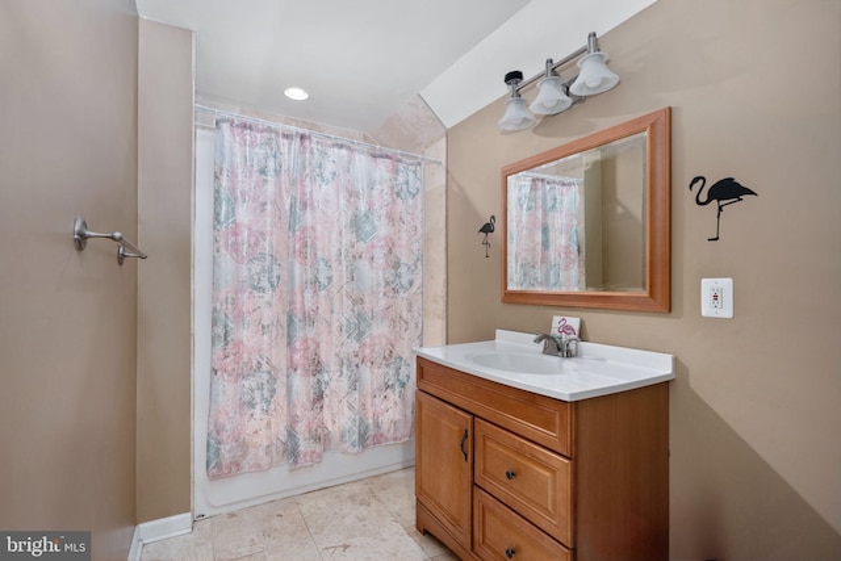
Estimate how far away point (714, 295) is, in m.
1.211
